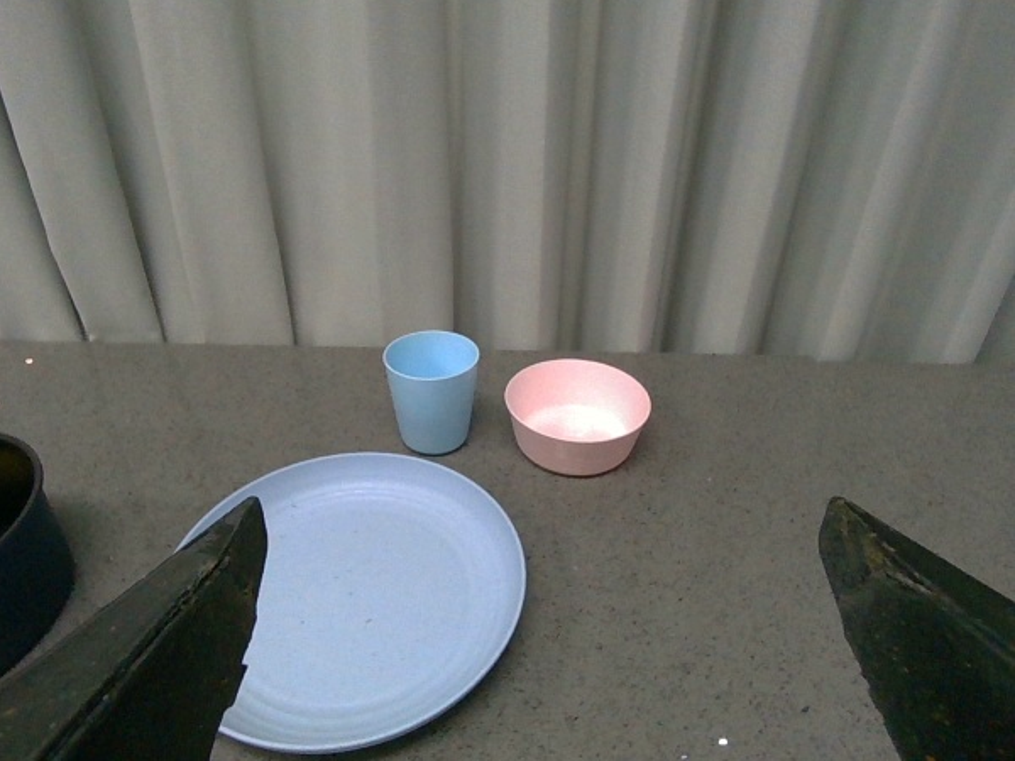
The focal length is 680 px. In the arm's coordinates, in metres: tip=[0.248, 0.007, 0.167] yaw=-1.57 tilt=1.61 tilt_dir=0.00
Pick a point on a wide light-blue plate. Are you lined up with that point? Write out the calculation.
Wide light-blue plate: pixel (393, 591)
Where the gripper would land if it went straight down: below the image
Gap right in the image ≈ -0.065 m
Gap up in the image ≈ 0.235 m
Image right, in the arm's axes = (cos(yaw), sin(yaw)) = (cos(-1.57), sin(-1.57)) = (0.001, -1.000)
Image up, in the arm's axes = (-sin(yaw), cos(yaw)) = (1.000, 0.001)
Move = gap right · image right + gap up · image up = -0.065 · (0.001, -1.000) + 0.235 · (1.000, 0.001) = (0.235, 0.065) m
Target = tip + move = (0.248, 0.007) + (0.235, 0.065) = (0.483, 0.072) m
Length of the move = √(0.235² + 0.065²) = 0.244 m
Lined up (within 0.02 m)? 0.244 ≥ 0.02, so no
